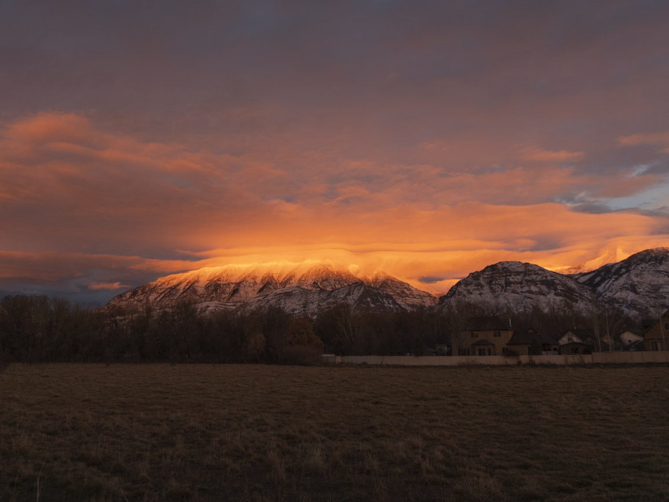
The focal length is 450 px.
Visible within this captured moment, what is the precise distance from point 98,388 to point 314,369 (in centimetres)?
2946

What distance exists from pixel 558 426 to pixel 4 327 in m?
78.8

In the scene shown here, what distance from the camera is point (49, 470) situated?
10.0 meters

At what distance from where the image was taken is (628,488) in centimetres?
948

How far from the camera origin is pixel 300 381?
3570 cm

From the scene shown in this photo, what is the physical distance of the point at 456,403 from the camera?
2199cm

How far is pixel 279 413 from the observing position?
18.7 meters

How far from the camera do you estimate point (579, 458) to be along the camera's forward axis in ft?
38.6

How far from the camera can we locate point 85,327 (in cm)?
7256

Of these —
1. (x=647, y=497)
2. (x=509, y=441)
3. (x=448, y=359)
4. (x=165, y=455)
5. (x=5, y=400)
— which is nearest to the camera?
(x=647, y=497)

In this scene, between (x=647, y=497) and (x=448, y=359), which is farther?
(x=448, y=359)

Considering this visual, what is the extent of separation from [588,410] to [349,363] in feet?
165

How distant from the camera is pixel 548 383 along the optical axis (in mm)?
33253

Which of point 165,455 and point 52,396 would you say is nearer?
point 165,455

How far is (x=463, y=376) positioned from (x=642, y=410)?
22756mm

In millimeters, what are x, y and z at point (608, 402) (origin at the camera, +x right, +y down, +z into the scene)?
(12624, 7069, 22299)

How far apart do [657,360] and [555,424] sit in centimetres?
4862

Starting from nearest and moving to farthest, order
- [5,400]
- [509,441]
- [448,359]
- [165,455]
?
[165,455], [509,441], [5,400], [448,359]

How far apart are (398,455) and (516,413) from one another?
918 centimetres

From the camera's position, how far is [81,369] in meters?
47.5

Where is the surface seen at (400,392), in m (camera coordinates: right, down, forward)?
(3.79, 8.40, 27.25)

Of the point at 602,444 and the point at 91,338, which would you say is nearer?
the point at 602,444

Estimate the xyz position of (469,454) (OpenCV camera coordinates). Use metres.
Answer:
(3.49, 5.35, 12.26)
